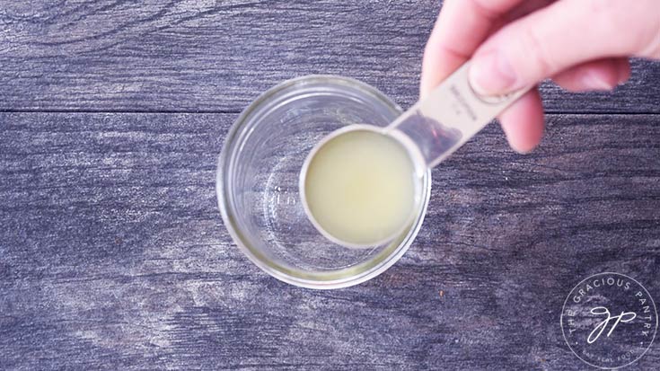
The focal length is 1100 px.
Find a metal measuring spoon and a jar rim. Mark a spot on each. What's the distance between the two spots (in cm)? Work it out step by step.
Metal measuring spoon: pixel (427, 129), depth ≈ 39.5 cm
Jar rim: pixel (226, 173), depth ≈ 43.2 cm
Offset across the image ≈ 7.7 cm
Depth offset = 43.2 − 39.5 = 3.7 cm
Straight-line distance = √(offset across the image² + depth offset²) = √(7.7² + 3.7²) = 8.5 cm
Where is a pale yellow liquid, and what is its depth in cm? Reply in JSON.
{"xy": [362, 188], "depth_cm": 41.5}
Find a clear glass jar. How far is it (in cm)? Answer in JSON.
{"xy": [277, 174], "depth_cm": 45.6}
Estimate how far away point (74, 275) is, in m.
0.465
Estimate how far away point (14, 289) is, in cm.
46.5
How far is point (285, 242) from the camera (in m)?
0.453
